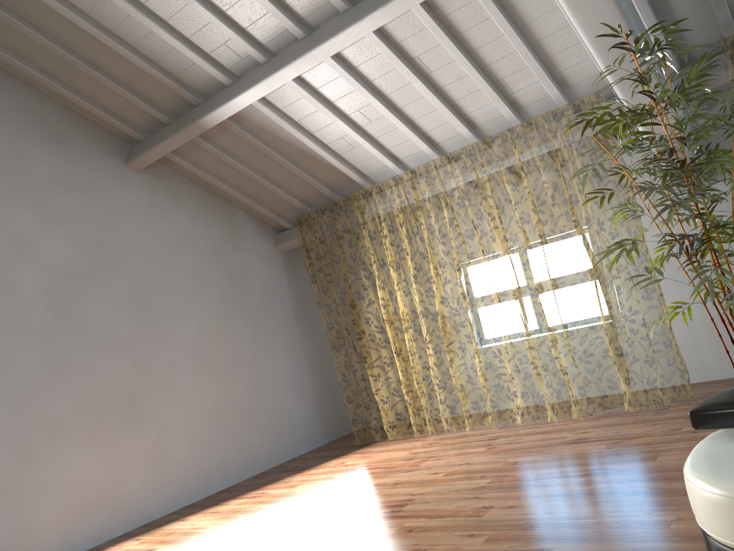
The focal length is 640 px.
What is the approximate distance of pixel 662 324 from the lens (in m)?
11.6

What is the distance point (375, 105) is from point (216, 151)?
5.65 ft

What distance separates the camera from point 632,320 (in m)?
11.7

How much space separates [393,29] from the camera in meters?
4.84

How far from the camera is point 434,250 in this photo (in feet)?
50.5

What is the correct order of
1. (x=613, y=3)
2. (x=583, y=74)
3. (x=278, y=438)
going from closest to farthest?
(x=613, y=3) < (x=583, y=74) < (x=278, y=438)

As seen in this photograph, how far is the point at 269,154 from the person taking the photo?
20.4 feet

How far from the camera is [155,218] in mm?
6284

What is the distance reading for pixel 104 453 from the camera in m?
5.28

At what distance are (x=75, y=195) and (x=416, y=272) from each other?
10.8m

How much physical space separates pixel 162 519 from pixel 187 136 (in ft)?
11.0

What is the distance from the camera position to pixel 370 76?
529 centimetres

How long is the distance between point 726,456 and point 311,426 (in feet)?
17.9

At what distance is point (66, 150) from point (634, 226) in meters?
9.82

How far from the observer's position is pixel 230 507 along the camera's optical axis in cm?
524

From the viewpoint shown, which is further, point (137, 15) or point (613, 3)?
point (137, 15)

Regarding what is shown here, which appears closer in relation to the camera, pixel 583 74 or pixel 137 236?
pixel 583 74

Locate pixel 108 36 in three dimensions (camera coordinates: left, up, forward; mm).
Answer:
(2020, 1869, 4969)

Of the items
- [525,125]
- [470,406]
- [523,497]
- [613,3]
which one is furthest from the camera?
[470,406]

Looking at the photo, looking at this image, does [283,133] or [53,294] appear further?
[283,133]

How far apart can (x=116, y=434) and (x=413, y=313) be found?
36.5ft

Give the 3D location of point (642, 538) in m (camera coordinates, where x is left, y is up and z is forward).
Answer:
(-1.16, -1.11, 2.68)

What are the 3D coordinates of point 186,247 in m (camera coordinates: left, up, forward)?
(1.85, 0.29, 6.49)
